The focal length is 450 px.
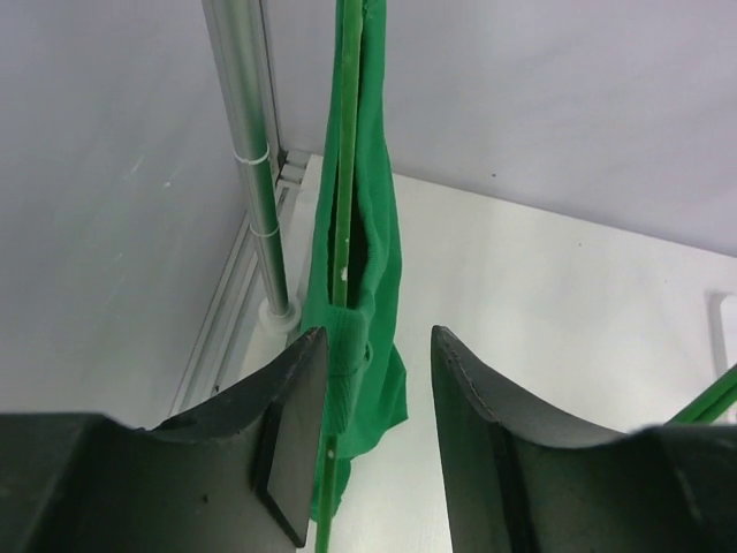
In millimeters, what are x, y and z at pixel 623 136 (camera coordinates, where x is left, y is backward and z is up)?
(-311, -555, 175)

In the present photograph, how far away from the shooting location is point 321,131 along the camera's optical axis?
0.663 metres

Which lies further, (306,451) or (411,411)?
(411,411)

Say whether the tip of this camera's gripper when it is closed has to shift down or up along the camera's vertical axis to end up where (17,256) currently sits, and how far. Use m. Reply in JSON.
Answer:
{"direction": "up", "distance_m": 0.032}

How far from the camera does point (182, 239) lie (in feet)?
1.641

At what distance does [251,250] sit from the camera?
0.663 meters

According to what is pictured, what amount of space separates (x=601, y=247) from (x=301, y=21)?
20.99 inches

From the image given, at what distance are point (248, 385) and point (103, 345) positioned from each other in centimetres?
37.0

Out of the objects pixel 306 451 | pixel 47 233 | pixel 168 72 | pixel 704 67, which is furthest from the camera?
pixel 704 67

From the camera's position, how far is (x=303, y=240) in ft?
2.067

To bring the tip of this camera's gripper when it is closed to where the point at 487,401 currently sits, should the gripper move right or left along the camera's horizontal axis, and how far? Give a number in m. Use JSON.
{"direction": "right", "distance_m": 0.020}

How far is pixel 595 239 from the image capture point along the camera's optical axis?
69.8cm

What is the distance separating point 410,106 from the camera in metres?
0.585

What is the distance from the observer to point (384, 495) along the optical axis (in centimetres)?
53.0

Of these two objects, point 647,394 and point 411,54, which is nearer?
point 411,54

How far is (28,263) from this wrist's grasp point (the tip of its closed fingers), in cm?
25.9

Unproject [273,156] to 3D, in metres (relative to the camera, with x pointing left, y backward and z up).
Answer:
(0.157, -0.698, 0.188)

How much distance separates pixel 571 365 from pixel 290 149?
1.730 feet

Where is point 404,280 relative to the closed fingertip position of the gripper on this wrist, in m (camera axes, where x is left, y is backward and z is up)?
(-0.042, -0.490, 0.015)

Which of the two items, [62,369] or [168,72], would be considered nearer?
[62,369]

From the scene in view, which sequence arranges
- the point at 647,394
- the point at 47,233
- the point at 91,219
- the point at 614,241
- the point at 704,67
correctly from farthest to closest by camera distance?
the point at 614,241 → the point at 647,394 → the point at 704,67 → the point at 91,219 → the point at 47,233

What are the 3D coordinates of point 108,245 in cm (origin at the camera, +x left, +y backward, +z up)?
(21.7, -36.4, 2.6)

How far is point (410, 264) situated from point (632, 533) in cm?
61.7

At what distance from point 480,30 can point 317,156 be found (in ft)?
1.042

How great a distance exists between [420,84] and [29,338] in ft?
1.549

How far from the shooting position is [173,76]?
0.395 metres

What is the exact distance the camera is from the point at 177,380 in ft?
1.897
